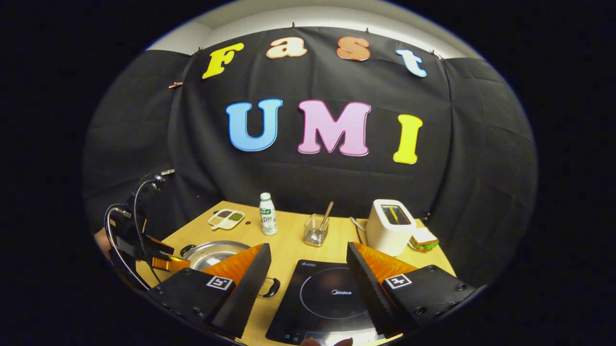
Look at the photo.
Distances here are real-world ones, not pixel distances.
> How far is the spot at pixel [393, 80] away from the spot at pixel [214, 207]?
Close to 139 centimetres.
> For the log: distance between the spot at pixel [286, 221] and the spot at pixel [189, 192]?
75 centimetres or so.
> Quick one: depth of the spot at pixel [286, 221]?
The camera is 71 centimetres from the spot at pixel [286, 221].
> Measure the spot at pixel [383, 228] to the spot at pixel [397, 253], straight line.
roughly 15 centimetres
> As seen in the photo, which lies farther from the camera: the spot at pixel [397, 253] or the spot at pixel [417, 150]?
The spot at pixel [417, 150], by depth.
